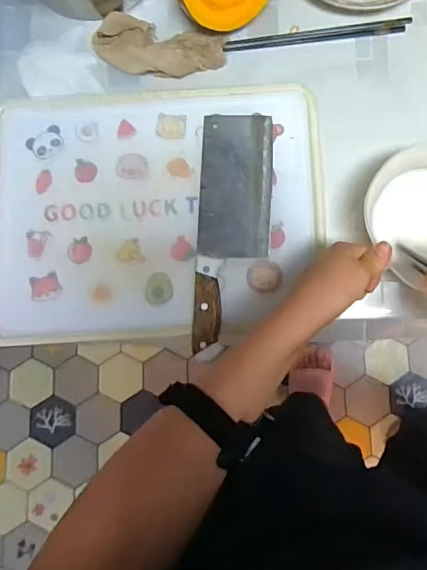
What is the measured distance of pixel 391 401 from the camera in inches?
49.06

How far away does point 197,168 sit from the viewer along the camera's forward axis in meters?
0.568

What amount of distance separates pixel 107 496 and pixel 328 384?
0.966 meters

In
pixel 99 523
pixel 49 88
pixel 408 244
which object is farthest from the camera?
pixel 49 88

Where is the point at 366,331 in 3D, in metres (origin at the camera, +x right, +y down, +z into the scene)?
(0.408, 0.114, 1.258)

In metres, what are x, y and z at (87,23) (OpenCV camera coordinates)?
(-0.157, -0.341, 0.626)

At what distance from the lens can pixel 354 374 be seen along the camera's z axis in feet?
4.127

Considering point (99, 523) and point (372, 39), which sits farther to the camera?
point (372, 39)

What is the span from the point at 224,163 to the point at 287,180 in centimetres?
7.7

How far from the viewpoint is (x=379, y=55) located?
0.543 m

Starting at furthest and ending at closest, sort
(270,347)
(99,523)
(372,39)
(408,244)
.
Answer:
(372,39)
(408,244)
(270,347)
(99,523)

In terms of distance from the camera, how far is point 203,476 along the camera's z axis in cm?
38.5

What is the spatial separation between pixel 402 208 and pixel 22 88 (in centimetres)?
47.8

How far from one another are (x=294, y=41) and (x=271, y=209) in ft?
0.718

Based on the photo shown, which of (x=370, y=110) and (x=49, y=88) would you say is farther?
(x=49, y=88)

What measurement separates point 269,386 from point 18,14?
56.1 cm

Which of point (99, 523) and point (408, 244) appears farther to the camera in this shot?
point (408, 244)

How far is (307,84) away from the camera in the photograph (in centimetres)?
55.7

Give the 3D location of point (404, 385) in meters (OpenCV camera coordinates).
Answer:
(0.500, 0.251, 1.243)

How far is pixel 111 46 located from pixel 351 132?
30.5cm

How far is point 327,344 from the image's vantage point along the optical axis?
4.124 ft

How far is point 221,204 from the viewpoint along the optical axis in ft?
1.841

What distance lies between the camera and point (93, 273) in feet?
1.940
